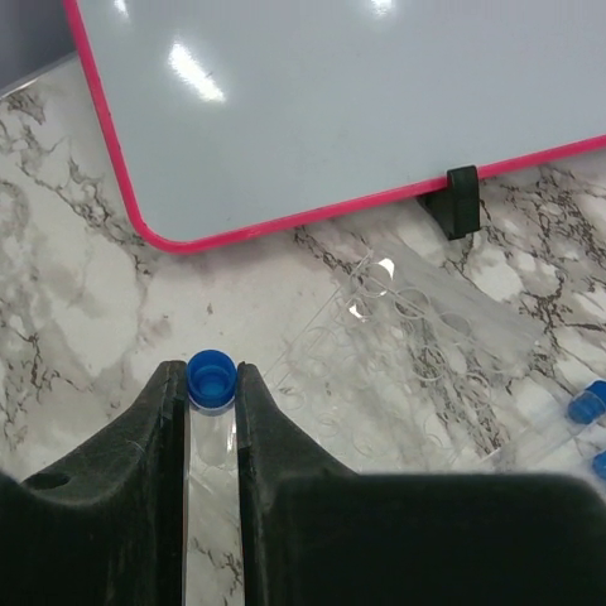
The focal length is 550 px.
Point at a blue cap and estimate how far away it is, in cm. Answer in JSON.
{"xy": [208, 369], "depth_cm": 13.1}
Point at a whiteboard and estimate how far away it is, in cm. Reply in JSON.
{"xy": [294, 112], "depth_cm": 24.9}
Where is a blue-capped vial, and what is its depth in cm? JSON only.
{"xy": [599, 400], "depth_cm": 22.0}
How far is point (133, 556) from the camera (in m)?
0.062
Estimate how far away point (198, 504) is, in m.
0.229
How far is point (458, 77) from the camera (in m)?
0.249
